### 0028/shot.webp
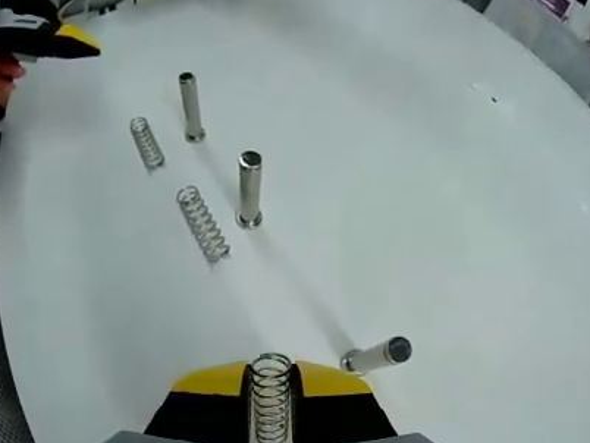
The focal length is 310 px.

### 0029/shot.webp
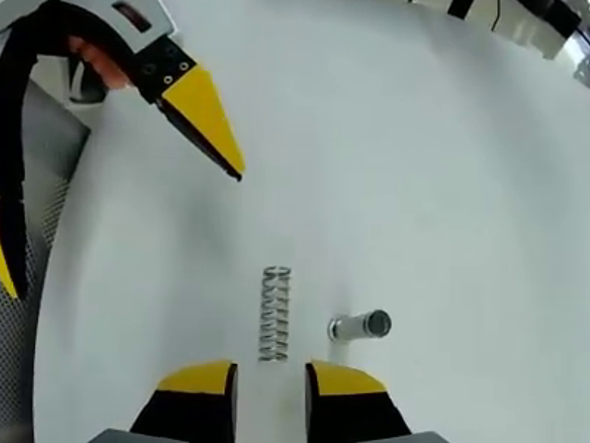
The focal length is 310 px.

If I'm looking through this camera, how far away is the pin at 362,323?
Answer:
approximately 121 mm
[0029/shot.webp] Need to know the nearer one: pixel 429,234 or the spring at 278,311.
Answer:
the spring at 278,311
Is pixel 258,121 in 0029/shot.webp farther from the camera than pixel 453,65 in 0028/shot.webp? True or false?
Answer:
false
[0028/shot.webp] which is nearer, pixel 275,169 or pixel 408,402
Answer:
pixel 408,402
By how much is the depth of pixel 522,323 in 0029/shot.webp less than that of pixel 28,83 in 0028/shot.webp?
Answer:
86 mm
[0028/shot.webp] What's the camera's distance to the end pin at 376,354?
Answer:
approximately 125 mm
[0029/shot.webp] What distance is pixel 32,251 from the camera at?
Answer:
approximately 162 mm
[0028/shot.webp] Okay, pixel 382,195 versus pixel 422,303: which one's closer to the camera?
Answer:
pixel 422,303
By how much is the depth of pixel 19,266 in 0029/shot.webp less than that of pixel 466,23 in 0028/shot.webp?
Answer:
496 mm
